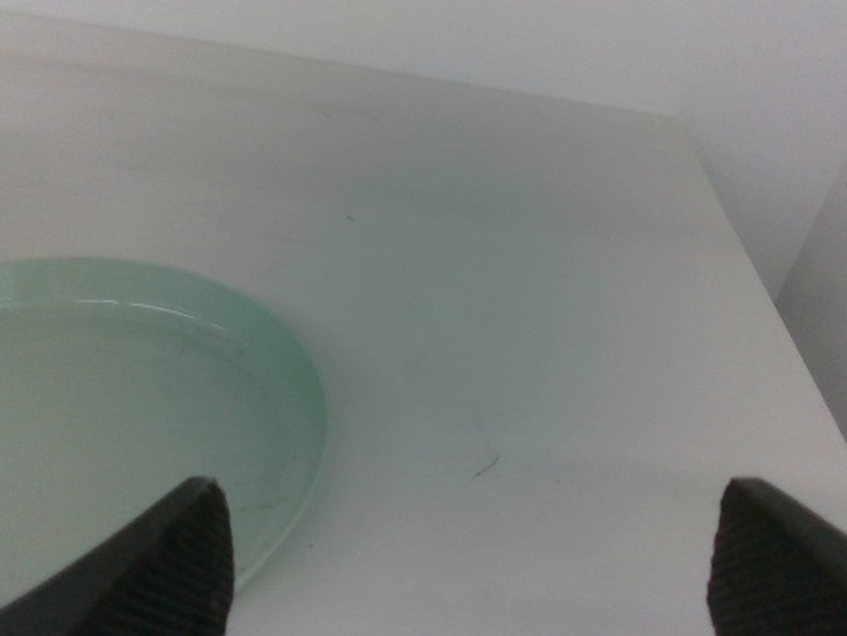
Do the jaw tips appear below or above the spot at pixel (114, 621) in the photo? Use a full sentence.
The jaw tips appear above the spot at pixel (114, 621) in the photo.
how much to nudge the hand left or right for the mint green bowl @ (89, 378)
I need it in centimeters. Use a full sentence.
The off-center distance of the mint green bowl @ (89, 378) from the gripper centerline is 13.8 centimeters to the left.
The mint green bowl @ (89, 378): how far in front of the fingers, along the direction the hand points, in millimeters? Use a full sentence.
In the pointing direction, the distance still to close between the jaws and the mint green bowl @ (89, 378) is 176 millimeters.
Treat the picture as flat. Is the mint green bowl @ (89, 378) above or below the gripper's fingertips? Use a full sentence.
The mint green bowl @ (89, 378) appears above the gripper's fingertips in the picture.
